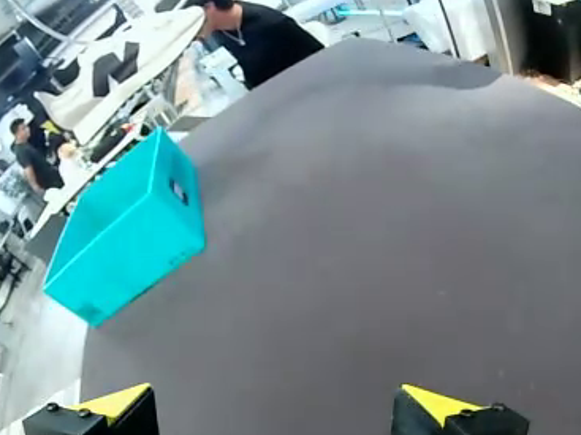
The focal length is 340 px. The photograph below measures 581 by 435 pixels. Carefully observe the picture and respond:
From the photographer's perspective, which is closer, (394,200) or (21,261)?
(394,200)

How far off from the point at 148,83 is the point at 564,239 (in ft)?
1.83

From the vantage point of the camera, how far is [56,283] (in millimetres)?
479

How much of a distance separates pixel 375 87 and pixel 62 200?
2.30 metres

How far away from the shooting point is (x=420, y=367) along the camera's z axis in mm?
260

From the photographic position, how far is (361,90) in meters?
0.68

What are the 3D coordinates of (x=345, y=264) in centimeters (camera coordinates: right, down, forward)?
(6.5, 5.5, 38.5)

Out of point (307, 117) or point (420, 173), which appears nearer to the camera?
point (420, 173)

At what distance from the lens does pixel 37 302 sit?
318.3 cm

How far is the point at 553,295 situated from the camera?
9.30 inches

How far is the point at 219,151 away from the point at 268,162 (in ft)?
0.73

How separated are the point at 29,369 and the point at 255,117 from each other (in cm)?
327.0

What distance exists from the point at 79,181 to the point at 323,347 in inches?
91.38

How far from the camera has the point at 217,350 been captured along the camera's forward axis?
0.38 m

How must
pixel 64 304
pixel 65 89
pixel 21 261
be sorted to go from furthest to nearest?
pixel 21 261, pixel 64 304, pixel 65 89

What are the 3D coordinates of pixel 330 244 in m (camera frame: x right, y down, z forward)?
(0.050, 0.033, 0.420)

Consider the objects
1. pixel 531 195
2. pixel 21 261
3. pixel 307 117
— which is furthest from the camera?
pixel 21 261

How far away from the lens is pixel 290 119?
743mm

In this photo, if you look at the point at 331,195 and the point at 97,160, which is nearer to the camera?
the point at 331,195

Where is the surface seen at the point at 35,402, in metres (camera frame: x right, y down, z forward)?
(-2.127, 1.451, 1.851)

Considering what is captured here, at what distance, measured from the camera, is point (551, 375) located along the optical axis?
0.629 feet

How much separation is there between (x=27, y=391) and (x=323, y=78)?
10.897ft

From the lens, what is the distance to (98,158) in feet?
6.58
